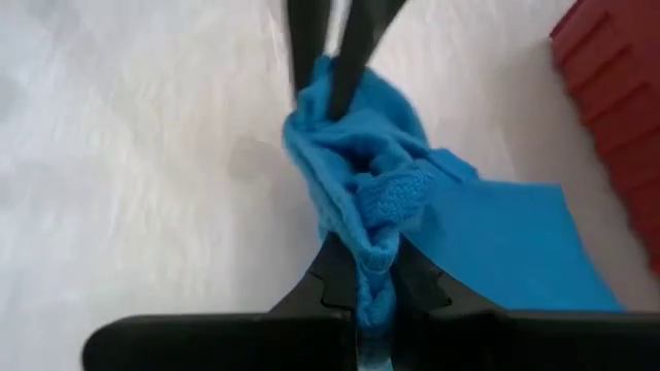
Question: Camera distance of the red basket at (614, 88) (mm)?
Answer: around 259 millimeters

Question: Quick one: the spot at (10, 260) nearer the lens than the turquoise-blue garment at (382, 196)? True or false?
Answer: false

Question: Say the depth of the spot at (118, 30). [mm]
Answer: around 262 millimeters

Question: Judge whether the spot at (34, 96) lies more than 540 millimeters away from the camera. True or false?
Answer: false

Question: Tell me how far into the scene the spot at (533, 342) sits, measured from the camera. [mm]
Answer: around 35 millimeters

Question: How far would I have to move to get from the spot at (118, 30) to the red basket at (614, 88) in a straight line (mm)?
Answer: around 393 millimeters

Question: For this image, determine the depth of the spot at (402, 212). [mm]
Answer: around 92 millimeters

